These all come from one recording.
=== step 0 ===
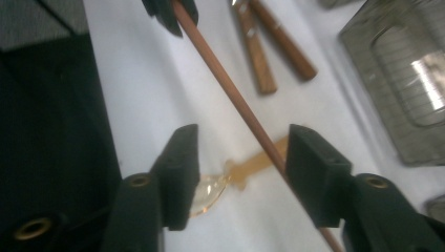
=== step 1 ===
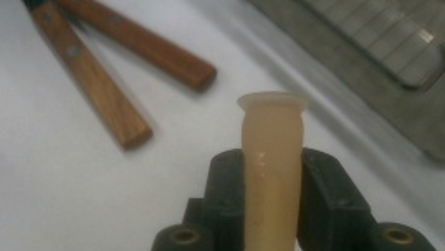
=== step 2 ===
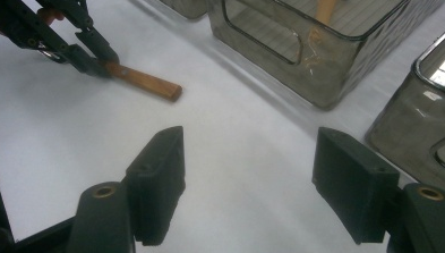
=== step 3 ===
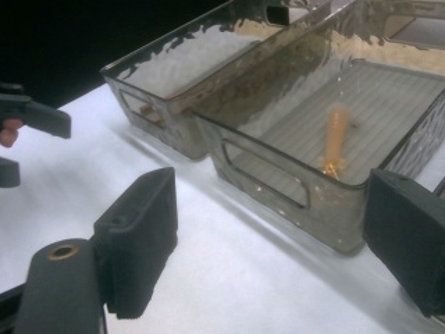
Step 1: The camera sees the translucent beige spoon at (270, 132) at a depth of 0.080 meters.
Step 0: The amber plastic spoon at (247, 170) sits 0.191 meters from the camera.
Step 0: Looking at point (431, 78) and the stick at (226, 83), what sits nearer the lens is the stick at (226, 83).
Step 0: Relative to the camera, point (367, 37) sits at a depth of 0.201 meters.
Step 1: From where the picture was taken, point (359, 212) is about 0.068 meters away.
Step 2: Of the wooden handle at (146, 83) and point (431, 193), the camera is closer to point (431, 193).
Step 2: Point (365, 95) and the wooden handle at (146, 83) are 0.193 meters apart.
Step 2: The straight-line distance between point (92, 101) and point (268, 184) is 0.186 meters.
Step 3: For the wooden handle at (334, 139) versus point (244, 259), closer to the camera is point (244, 259).
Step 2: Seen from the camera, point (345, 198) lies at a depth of 0.078 meters.
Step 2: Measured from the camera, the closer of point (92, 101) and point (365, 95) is point (365, 95).
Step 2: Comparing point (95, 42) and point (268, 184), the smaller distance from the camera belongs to point (268, 184).
